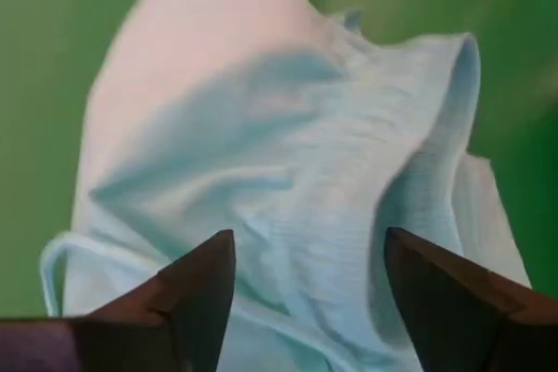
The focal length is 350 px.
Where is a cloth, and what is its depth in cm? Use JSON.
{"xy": [234, 142], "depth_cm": 20.0}
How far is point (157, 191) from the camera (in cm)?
18.8
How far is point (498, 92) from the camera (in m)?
0.299
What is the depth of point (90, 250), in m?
0.178
